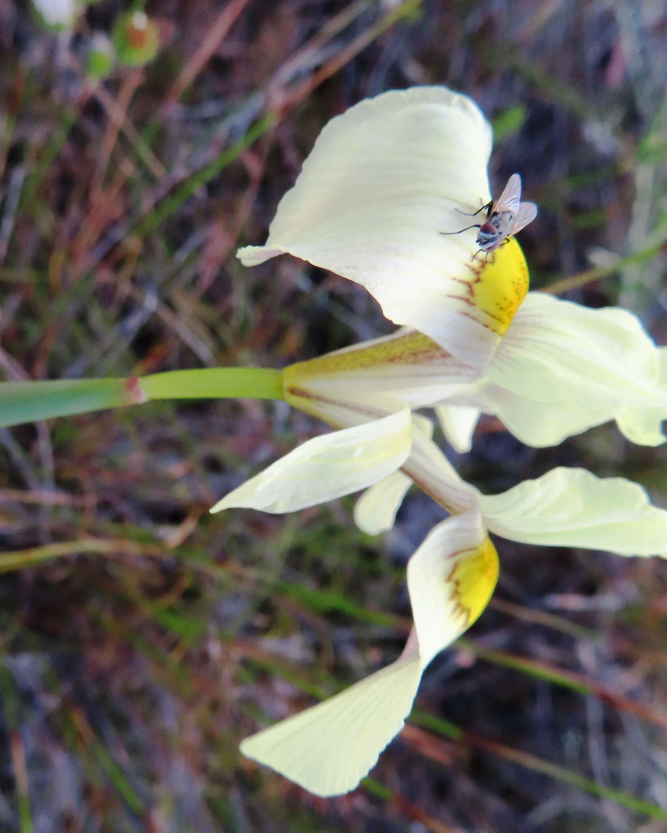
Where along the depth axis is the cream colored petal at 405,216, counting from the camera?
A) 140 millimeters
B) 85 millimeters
B

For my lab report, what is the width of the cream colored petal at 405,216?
22 millimeters.

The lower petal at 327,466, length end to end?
18 millimeters.

